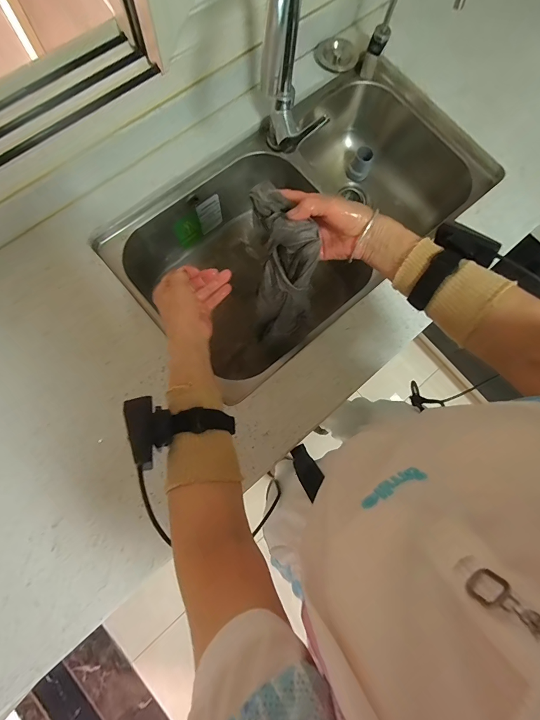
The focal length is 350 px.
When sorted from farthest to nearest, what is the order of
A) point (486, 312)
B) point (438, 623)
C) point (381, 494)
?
point (486, 312) → point (381, 494) → point (438, 623)

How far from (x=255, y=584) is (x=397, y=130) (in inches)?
37.21

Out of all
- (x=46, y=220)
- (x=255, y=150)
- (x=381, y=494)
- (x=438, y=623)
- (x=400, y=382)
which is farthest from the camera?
(x=400, y=382)

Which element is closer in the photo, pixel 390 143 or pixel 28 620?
pixel 28 620

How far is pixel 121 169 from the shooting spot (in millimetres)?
645

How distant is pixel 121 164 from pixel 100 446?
0.50 meters

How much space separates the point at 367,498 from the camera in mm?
253

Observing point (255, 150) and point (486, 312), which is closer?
point (486, 312)

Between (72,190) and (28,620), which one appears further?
(72,190)

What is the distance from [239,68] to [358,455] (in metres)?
0.72

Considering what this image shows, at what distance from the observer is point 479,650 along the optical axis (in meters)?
0.16

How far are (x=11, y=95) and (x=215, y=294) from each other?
525mm

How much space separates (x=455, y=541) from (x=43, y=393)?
605 mm

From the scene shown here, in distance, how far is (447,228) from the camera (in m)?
0.41

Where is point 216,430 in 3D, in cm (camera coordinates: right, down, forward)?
(-5.7, 7.5, 37.8)

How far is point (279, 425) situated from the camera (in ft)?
1.89

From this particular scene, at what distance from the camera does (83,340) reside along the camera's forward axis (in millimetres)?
560

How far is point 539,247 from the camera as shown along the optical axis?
74.9 cm

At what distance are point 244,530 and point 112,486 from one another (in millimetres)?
285

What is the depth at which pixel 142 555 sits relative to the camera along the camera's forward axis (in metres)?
0.52

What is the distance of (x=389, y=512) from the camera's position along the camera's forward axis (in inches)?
9.22

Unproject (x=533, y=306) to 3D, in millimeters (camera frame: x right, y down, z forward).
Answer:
(258, -52, 346)

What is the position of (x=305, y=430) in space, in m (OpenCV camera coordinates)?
(0.059, 0.115, 0.580)
